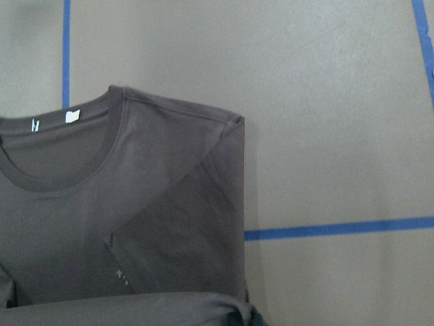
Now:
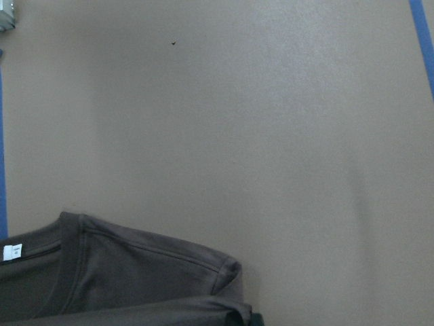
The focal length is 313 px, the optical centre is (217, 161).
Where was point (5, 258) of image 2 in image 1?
[66, 121]
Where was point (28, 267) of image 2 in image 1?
[83, 128]
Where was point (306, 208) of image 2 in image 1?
[301, 76]
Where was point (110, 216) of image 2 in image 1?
[146, 88]
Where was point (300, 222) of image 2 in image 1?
[294, 87]
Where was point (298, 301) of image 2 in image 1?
[289, 147]
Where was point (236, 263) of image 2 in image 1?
[240, 117]
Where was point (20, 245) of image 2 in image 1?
[78, 111]
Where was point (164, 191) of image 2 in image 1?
[188, 68]
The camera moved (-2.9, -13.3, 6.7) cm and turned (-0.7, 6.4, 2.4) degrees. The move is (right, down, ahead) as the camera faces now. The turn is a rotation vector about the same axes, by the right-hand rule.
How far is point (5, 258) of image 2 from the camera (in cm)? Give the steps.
Same point in image 1: (66, 121)
Lens distortion: small
Corrected for the turn = (66, 121) rotated by (0.7, -6.4, -2.4) degrees = (18, 122)
Disparity in y = 122 − 258 = -136 px
Pixels from centre = 122 − 161 = -39 px
Depth = (focal length × move down − pixels from centre × move ahead) / disparity = (313 × (-13.3) − (-39) × 6.7) / (-136) = (-4162.9 − (-261.3)) / (-136) = -3901.6 / (-136) = 28.7 cm
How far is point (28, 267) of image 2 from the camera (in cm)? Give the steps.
Same point in image 1: (83, 128)
Lens distortion: small
Corrected for the turn = (83, 128) rotated by (0.7, -6.4, -2.4) degrees = (38, 129)
Disparity in y = 129 − 267 = -138 px
Pixels from centre = 129 − 161 = -32 px
Depth = (focal length × move down − pixels from centre × move ahead) / disparity = (313 × (-13.3) − (-32) × 6.7) / (-138) = (-4162.9 − (-214.4)) / (-138) = -3948.5 / (-138) = 28.6 cm
